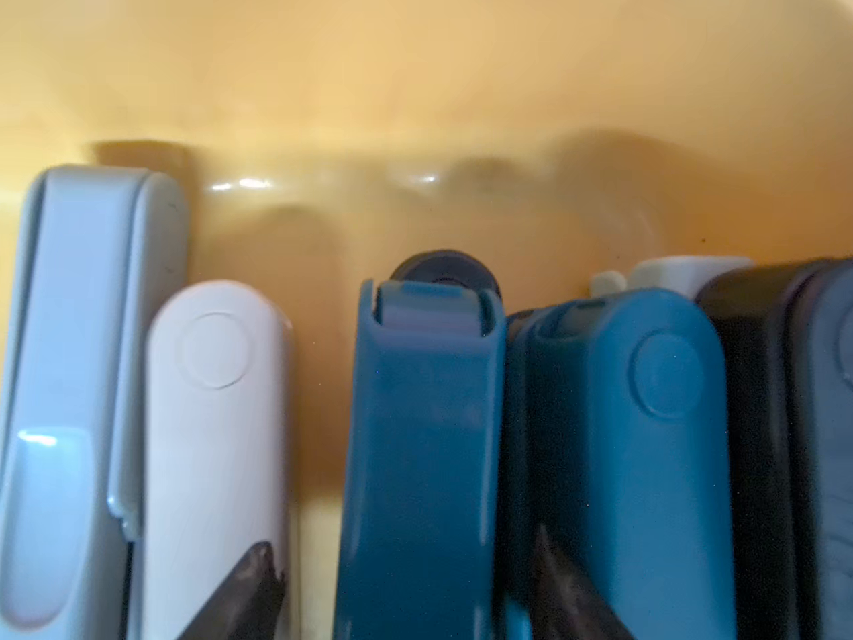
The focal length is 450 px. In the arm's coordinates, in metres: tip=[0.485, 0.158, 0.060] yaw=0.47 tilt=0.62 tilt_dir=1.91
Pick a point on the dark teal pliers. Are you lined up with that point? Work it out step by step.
Dark teal pliers: pixel (417, 447)
Going straight down, the gripper lands at: (402, 562)
Gap right in the picture ≈ 0.000 m
Gap up in the picture ≈ 0.025 m
Picture right, in the arm's axes = (cos(yaw), sin(yaw)) = (cos(0.47), sin(0.47)) = (0.892, 0.453)
Picture up, in the arm's axes = (-sin(yaw), cos(yaw)) = (-0.453, 0.892)
Move = gap right * picture right + gap up * picture up = 0.000 * (0.892, 0.453) + 0.025 * (-0.453, 0.892) = (-0.011, 0.022) m
New position = tip + move = (0.485, 0.158) + (-0.011, 0.022) = (0.474, 0.180) m
Distance to move = sqrt((-0.011)^2 + 0.022^2) = 0.025 m
Lined up (within 0.02 m)? 0.025 >= 0.02, so no
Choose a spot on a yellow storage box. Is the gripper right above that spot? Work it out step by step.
Yellow storage box: pixel (389, 29)
Going straight down, the gripper lands at: (402, 562)
Gap right in the picture ≈ -0.006 m
Gap up in the picture ≈ 0.099 m
Picture right, in the arm's axes = (cos(yaw), sin(yaw)) = (cos(0.47), sin(0.47)) = (0.892, 0.453)
Picture up, in the arm's axes = (-sin(yaw), cos(yaw)) = (-0.453, 0.892)
Move = gap right * picture right + gap up * picture up = -0.006 * (0.892, 0.453) + 0.099 * (-0.453, 0.892) = (-0.050, 0.086) m
New position = tip + move = (0.485, 0.158) + (-0.050, 0.086) = (0.435, 0.244) m
Distance to move = sqrt((-0.050)^2 + 0.086^2) = 0.099 m
Lined up (within 0.02 m)? 0.099 >= 0.02, so no
